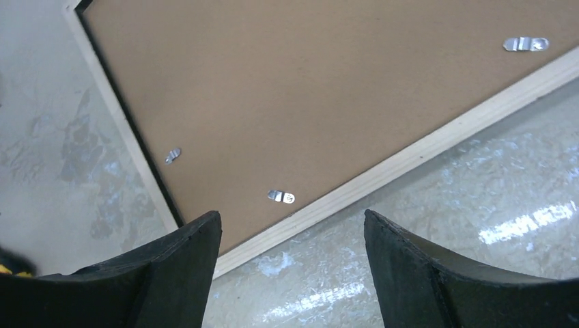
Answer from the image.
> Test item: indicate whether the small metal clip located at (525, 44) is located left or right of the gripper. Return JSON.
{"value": "right"}
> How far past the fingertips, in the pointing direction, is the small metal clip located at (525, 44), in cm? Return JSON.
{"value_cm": 10.0}
